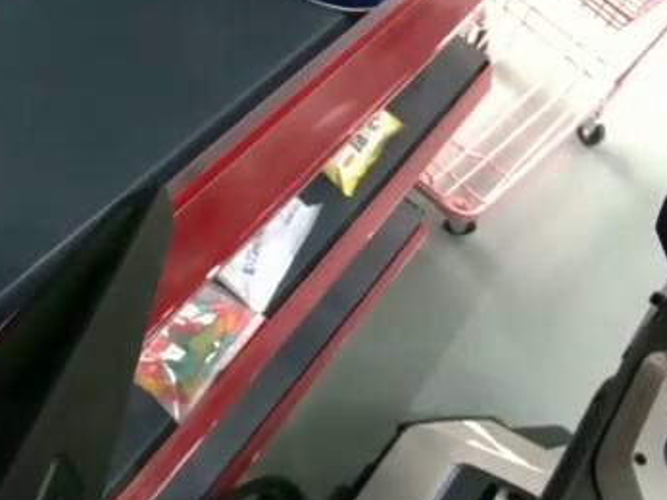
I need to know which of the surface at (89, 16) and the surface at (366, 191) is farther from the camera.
the surface at (366, 191)
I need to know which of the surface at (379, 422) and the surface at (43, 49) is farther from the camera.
the surface at (379, 422)
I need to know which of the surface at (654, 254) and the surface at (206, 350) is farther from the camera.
the surface at (654, 254)
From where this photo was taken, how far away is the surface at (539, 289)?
53.3 inches
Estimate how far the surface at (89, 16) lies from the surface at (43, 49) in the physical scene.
0.8 inches
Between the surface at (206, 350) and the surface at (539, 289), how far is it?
37.5 inches
